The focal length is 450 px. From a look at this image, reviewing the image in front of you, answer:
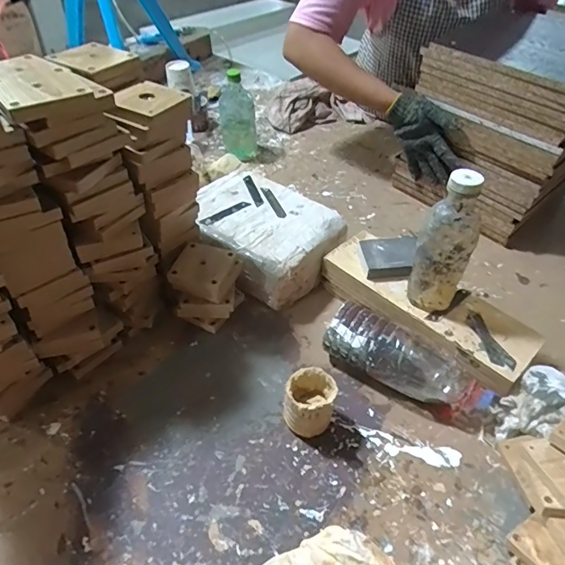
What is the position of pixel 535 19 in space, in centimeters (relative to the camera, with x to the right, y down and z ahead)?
(49.7, -51.4, 87.5)

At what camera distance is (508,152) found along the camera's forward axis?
79.3cm

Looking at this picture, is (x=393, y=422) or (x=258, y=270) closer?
(x=393, y=422)

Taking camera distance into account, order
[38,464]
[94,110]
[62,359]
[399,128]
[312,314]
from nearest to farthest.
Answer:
[94,110] < [38,464] < [62,359] < [312,314] < [399,128]

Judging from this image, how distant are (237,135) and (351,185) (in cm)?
29.1

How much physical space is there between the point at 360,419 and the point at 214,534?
240mm

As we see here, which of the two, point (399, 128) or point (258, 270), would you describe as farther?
point (399, 128)

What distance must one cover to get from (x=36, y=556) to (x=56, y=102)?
0.465 metres

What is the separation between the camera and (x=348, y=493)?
0.550 meters

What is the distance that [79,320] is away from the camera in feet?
1.958

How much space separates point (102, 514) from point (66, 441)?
113mm

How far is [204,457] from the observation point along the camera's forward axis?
56.9 cm

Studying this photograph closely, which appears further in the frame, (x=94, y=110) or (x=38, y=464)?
(x=38, y=464)

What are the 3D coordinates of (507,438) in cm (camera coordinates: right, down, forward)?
(30.0, 20.8, 59.4)

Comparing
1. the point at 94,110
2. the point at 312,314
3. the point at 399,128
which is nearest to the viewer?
the point at 94,110

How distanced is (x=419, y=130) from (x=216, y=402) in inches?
24.64

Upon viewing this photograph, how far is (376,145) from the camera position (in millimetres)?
1101

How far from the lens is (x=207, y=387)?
653mm

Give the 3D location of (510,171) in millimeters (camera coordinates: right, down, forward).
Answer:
(413, -201, 809)

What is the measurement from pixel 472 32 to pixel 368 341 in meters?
0.628

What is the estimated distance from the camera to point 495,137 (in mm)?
794

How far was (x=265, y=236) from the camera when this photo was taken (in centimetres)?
74.4

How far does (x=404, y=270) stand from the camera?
715 mm
